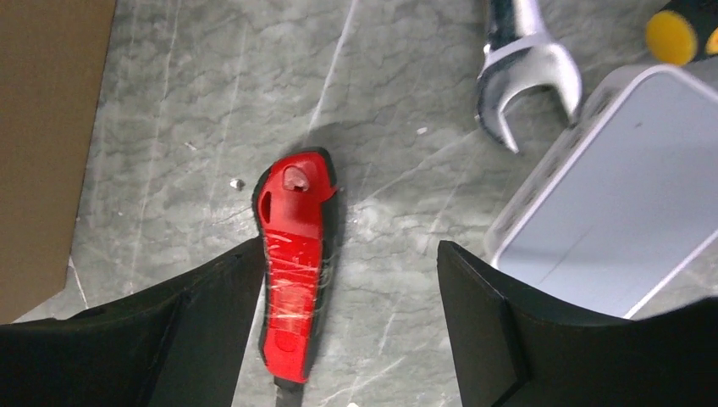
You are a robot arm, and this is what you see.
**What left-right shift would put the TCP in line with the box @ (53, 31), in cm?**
11.9 cm to the left

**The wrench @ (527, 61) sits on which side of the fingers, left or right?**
right

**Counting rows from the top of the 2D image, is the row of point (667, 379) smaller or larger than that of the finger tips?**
larger

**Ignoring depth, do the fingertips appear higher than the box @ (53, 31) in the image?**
no

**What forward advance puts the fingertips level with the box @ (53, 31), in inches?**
2.5 in

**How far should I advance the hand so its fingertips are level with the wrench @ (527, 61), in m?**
0.057 m

